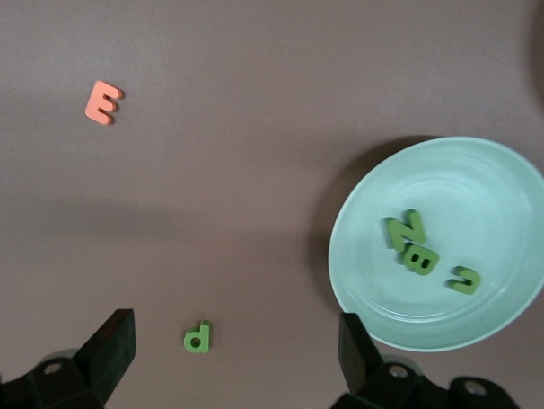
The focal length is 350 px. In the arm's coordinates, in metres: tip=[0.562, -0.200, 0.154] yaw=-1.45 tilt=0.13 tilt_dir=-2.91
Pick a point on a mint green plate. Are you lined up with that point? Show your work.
Mint green plate: pixel (477, 193)
Spot straight below the gripper: (245, 227)
Gap right in the picture ≈ 0.208 m
Gap up in the picture ≈ 0.028 m
Picture right, in the arm's axes = (cos(yaw), sin(yaw)) = (cos(-1.45), sin(-1.45)) = (0.121, -0.993)
Picture up, in the arm's axes = (-sin(yaw), cos(yaw)) = (0.993, 0.121)
Move = gap right * picture right + gap up * picture up = 0.208 * (0.121, -0.993) + 0.028 * (0.993, 0.121) = (0.053, -0.203) m
Target = tip + move = (0.562, -0.200) + (0.053, -0.203) = (0.615, -0.403) m
Distance to move = sqrt(0.053^2 + (-0.203)^2) = 0.210 m
Lined up (within 0.02 m)? 0.210 >= 0.02, so no
